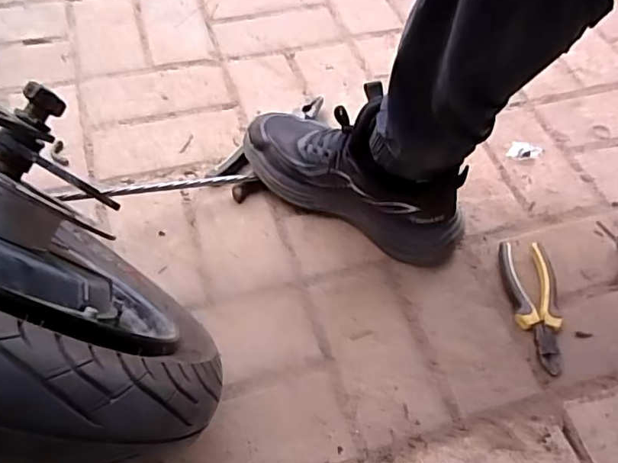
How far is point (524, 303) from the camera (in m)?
0.540
